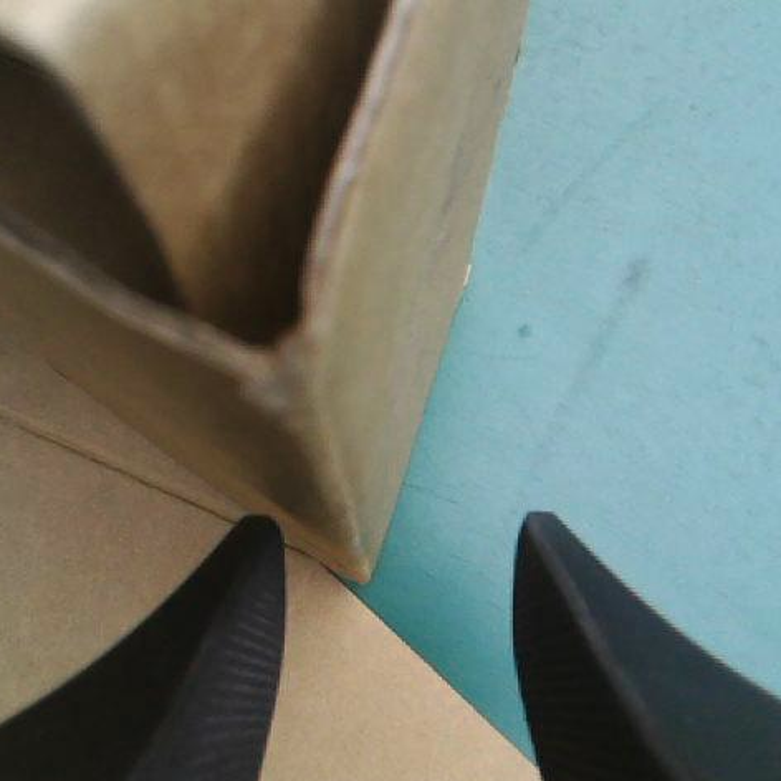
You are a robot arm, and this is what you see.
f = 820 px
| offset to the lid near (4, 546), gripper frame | left by 0.103 metres, down by 0.052 metres, forward by 0.085 metres |
